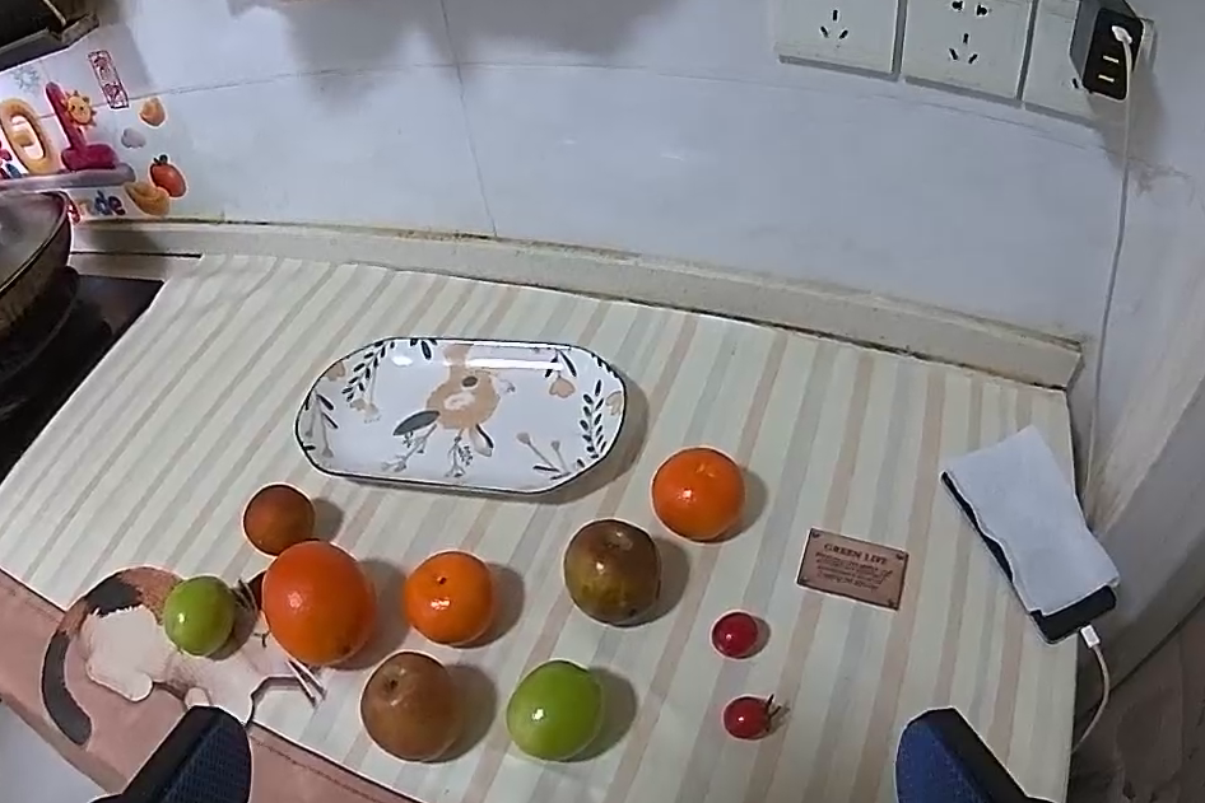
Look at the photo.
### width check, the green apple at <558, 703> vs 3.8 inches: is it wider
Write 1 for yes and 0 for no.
0

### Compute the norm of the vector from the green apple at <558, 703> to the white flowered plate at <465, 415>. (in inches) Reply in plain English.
approx 11.4 inches

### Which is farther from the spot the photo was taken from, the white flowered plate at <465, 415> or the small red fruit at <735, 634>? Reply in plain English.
The white flowered plate is the more distant one.

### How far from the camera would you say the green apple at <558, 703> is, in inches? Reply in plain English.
The camera is 17.8 inches from the green apple at <558, 703>.

